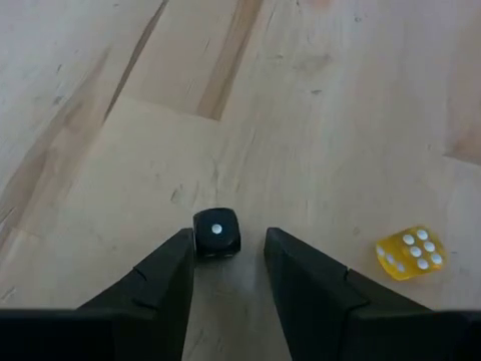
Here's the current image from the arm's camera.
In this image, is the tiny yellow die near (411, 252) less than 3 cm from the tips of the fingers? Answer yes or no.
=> no
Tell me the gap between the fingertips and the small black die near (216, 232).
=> around 1.2 cm
